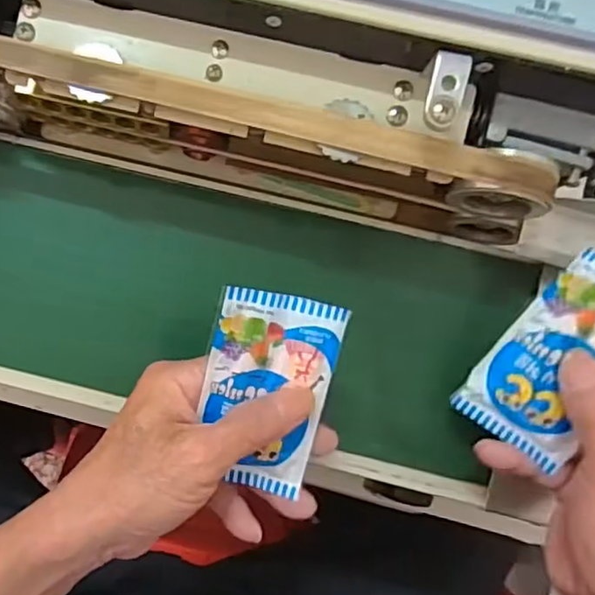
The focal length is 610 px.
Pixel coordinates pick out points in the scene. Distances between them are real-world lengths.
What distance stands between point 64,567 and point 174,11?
0.280 m

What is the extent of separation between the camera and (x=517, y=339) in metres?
0.361

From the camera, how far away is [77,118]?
33.6cm

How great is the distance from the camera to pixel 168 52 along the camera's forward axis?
307 mm

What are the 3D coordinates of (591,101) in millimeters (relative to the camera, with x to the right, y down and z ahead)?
(134, -94, 350)

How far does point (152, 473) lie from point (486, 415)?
0.192 m

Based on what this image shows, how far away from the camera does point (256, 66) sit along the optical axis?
0.315 metres

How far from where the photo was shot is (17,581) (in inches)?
10.33

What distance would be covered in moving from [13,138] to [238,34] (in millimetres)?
158

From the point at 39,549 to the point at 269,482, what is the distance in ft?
0.408

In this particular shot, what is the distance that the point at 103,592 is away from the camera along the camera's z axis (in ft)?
1.565

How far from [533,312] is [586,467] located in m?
0.082

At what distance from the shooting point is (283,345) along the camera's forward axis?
0.317 metres

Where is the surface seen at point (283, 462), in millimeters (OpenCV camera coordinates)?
(-11, 89, 328)

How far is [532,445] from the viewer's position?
0.368 metres

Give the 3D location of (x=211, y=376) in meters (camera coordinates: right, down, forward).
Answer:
(-0.047, 0.042, 0.311)

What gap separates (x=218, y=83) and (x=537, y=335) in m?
0.210

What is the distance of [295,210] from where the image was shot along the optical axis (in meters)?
0.393
